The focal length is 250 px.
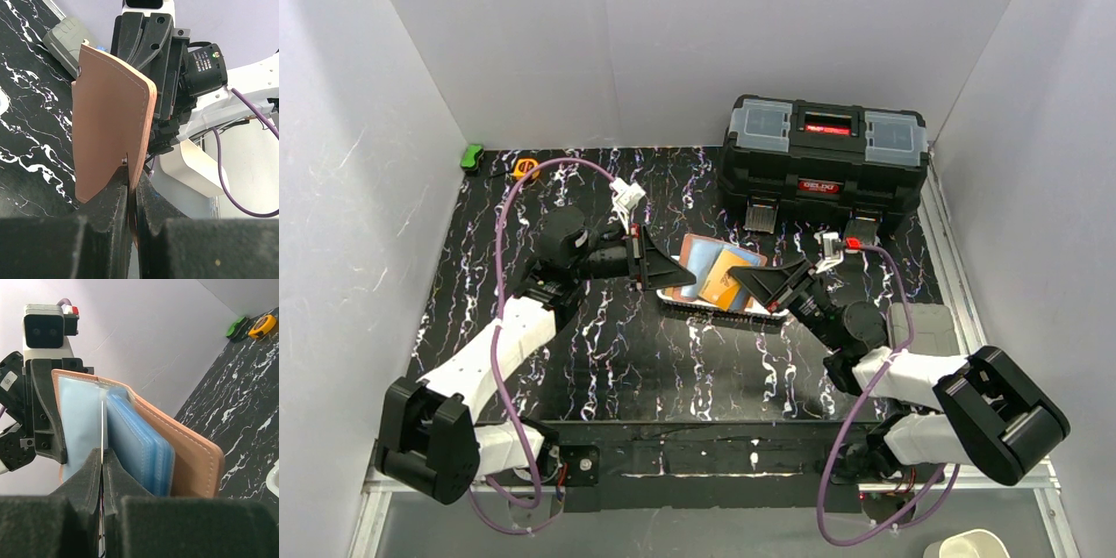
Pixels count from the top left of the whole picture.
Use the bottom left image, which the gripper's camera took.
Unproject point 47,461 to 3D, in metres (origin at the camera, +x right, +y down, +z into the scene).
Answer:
(-0.288, 0.135, 0.754)

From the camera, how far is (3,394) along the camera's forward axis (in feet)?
1.051

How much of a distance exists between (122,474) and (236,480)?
383 millimetres

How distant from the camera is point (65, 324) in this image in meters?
0.270

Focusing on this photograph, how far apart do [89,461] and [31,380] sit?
0.574 ft

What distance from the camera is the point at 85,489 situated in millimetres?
83

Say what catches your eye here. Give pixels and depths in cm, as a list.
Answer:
- card holder [193, 453]: 12.2 cm
- thin credit card [101, 424]: 15.3 cm

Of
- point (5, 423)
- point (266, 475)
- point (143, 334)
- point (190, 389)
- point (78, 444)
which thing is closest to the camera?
point (78, 444)

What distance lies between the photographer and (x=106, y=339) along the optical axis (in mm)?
770

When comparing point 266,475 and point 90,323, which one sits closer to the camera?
point 266,475

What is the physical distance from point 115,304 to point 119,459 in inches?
28.94

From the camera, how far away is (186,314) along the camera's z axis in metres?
0.824

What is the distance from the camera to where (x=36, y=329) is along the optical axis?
0.256 metres

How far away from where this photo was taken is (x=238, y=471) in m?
0.446

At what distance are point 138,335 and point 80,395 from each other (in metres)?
0.674

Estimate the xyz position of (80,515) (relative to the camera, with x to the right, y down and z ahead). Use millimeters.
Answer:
(-10, 16, 41)

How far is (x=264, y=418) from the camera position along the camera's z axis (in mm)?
481

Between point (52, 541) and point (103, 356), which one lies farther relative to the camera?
point (103, 356)
